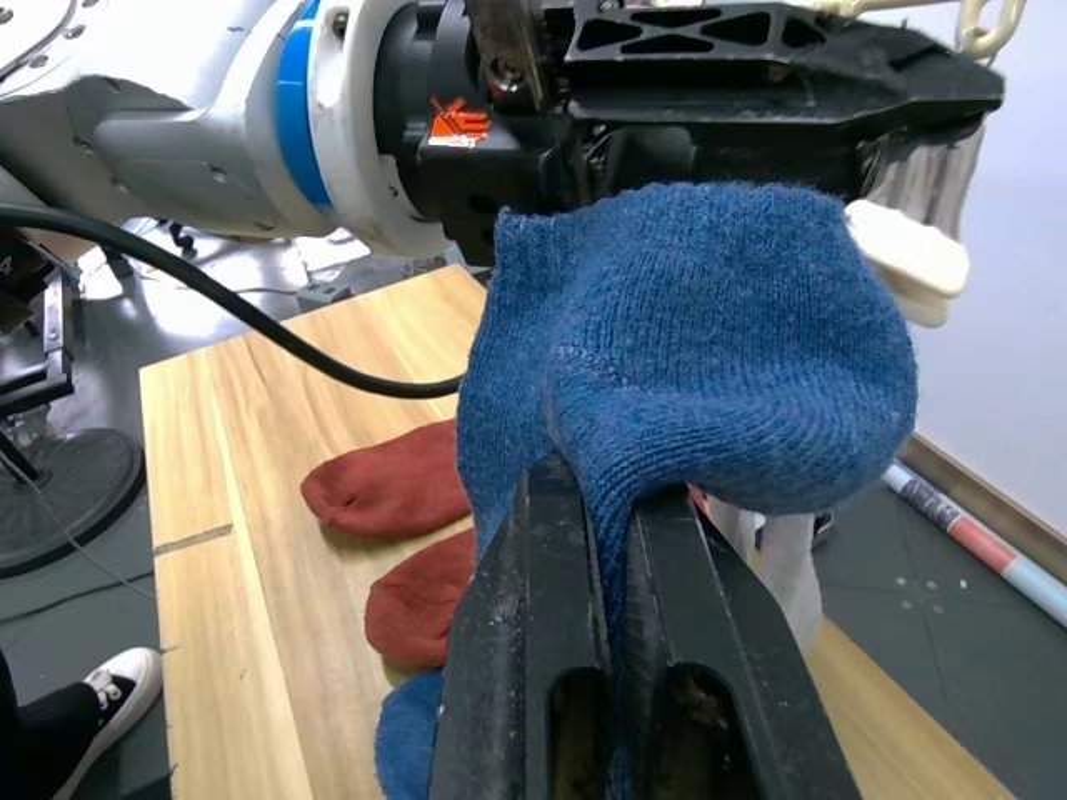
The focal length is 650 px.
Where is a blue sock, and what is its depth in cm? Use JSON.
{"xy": [679, 332], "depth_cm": 8.8}
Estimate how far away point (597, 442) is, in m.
0.078
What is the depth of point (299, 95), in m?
0.133
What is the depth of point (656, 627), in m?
0.063
